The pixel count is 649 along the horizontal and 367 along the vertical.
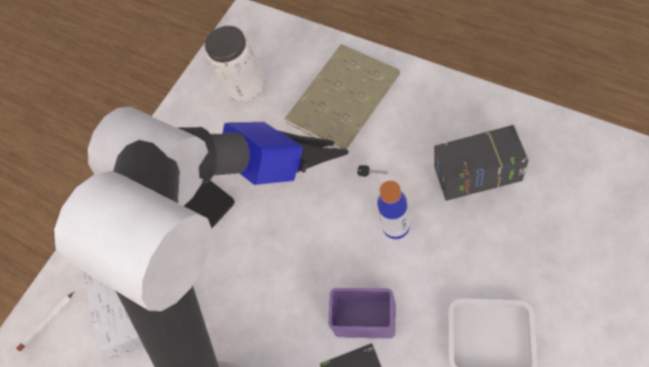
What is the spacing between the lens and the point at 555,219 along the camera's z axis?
965 mm

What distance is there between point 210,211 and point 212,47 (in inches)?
10.97

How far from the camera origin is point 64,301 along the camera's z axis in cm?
103.0

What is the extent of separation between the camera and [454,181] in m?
0.947

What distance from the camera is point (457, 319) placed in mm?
921

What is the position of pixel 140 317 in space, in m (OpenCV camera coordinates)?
(-0.178, 0.130, 0.595)

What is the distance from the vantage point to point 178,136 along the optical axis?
684 millimetres

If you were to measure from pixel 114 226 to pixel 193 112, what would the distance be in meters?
0.679

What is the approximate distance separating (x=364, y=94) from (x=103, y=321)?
1.892 ft

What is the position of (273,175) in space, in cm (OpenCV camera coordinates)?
(-6.6, -1.0, 79.8)

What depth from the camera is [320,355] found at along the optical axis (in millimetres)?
933

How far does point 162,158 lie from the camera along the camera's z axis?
65.2 cm

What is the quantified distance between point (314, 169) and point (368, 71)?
0.209 metres

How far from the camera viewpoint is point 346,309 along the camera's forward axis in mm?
954

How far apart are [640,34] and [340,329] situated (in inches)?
64.83

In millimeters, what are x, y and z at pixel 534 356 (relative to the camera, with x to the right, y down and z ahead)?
(291, 240, 863)

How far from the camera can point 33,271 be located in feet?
6.560

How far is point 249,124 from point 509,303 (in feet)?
1.481
